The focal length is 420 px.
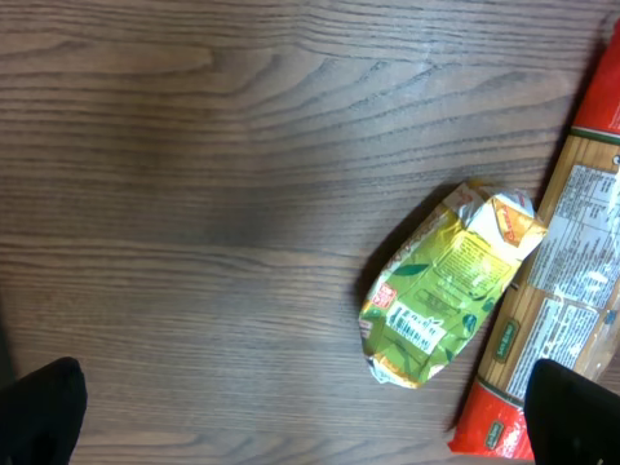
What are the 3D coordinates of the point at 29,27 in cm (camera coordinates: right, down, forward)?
(-16.3, -11.9, 23.7)

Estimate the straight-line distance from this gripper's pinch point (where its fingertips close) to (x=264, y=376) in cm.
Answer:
23.9

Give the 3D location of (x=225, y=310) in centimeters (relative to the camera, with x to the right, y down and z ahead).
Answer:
(-6.1, 5.6, 30.0)

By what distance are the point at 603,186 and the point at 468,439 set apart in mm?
209

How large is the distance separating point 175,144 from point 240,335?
5.63 inches

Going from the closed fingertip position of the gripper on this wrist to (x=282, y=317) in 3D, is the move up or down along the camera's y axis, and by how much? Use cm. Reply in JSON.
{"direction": "down", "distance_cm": 2.7}

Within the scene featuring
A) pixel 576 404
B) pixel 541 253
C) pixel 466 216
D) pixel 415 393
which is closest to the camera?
pixel 576 404

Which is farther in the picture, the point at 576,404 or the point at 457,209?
the point at 457,209

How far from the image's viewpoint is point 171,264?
0.288 m

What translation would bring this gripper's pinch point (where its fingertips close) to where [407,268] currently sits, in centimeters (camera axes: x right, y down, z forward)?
(6.3, -1.2, 16.2)

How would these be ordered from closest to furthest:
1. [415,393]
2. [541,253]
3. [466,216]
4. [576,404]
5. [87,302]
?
[576,404]
[466,216]
[541,253]
[87,302]
[415,393]

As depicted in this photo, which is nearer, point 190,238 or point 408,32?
point 408,32

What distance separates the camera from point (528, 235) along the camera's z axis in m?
0.237

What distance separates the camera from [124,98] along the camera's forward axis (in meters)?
0.252

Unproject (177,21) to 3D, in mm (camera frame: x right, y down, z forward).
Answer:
(-76, -122, 239)

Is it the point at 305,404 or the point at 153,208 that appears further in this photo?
the point at 305,404

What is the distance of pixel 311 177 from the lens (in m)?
0.270

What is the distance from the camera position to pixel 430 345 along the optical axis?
26.1 centimetres

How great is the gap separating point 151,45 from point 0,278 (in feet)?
0.640

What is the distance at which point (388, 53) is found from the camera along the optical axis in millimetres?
247

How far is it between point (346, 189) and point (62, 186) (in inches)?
7.30

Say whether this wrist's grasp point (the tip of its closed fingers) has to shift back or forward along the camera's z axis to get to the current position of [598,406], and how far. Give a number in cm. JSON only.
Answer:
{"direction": "back", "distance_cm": 2.6}

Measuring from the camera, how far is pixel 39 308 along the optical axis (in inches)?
11.66

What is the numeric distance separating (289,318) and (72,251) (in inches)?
6.21

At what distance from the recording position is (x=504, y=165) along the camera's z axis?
0.271 meters

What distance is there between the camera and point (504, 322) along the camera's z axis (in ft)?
0.959

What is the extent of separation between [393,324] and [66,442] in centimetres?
20.6
